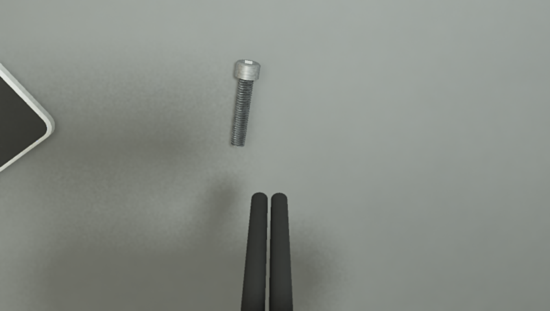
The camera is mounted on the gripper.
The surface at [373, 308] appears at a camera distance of 0.358 metres.
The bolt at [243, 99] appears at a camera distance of 0.262 metres.
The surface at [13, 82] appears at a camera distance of 0.260 metres.
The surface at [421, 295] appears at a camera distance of 0.352 metres.
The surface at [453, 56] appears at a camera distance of 0.267 metres.
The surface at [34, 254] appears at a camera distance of 0.324 metres.
